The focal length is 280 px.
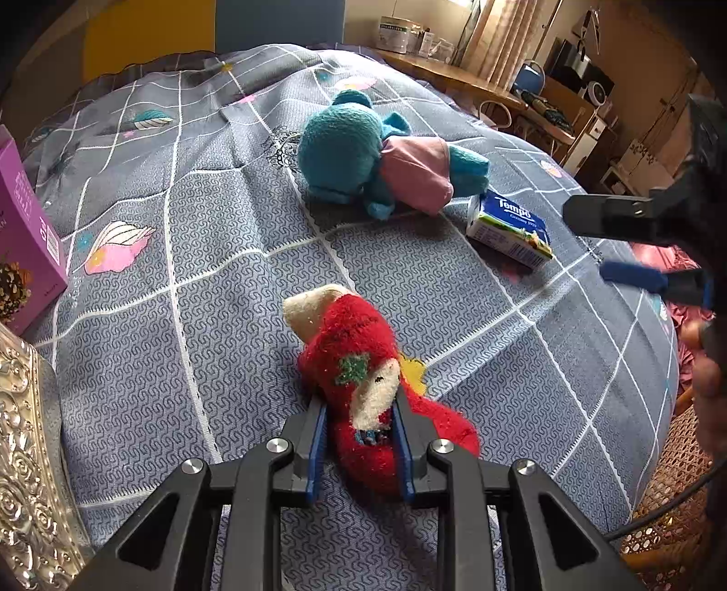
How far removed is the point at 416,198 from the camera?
19.1 centimetres

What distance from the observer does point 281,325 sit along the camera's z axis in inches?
5.50

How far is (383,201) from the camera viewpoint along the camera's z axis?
0.644 feet

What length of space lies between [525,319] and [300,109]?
0.308 meters

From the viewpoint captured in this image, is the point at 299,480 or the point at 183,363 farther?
the point at 183,363

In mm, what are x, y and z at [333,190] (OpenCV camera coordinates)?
(-21, -75, 188)

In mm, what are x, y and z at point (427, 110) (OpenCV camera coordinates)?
(93, -269, 335)

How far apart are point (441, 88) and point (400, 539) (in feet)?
3.026

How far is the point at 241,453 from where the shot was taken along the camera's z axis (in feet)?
0.329

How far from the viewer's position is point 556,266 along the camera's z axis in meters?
0.224

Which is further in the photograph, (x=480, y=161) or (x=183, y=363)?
(x=480, y=161)

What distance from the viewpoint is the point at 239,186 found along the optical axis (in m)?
0.193

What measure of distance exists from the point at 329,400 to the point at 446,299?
0.332 ft

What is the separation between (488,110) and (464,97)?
0.485ft

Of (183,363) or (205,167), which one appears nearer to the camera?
(183,363)

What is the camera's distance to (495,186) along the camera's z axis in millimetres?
277

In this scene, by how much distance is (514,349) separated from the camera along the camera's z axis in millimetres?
160

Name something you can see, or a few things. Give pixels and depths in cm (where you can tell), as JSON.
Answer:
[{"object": "purple box", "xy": [25, 236]}, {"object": "wooden desk", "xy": [455, 72]}, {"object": "blue Tempo tissue pack", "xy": [510, 229], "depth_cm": 18.9}, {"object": "pink shirt", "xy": [416, 172], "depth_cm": 18.4}, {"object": "grey checked bed cover", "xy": [204, 236], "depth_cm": 16.1}]
